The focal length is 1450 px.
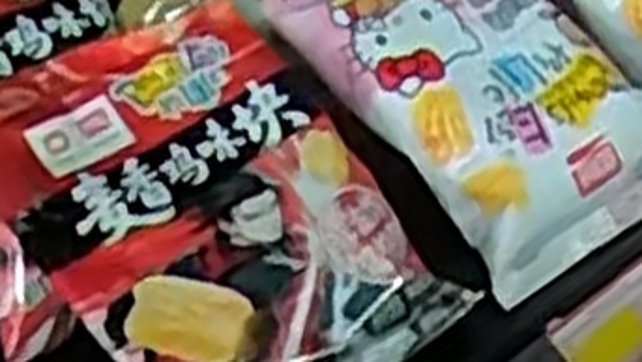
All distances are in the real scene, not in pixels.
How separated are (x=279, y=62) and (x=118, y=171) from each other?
94 millimetres

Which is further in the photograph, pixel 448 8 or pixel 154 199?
pixel 448 8

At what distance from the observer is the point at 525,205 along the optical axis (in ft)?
1.97

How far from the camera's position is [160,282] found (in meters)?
0.55

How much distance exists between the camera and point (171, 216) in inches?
22.34

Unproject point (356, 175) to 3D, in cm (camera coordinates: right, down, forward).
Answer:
(1.5, -0.2, 58.9)

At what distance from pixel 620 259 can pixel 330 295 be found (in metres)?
0.14

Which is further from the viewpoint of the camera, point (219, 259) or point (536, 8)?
point (536, 8)

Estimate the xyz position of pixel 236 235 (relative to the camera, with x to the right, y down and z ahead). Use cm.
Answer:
(-3.3, 2.1, 56.5)

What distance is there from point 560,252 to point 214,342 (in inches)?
6.44

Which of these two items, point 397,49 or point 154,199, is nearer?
point 154,199

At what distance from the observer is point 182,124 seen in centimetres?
59.3

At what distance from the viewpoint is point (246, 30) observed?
2.073ft

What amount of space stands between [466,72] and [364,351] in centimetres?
14.2

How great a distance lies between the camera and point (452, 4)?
65.3 cm

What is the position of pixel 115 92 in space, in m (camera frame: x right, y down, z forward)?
(-0.083, -0.035, 0.584)

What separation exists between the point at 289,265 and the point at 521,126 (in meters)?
0.13

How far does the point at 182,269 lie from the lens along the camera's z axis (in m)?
0.56

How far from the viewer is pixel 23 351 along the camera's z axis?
0.58 m

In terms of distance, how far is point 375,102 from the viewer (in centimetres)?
63.9

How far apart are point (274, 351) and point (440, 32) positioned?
0.18 meters
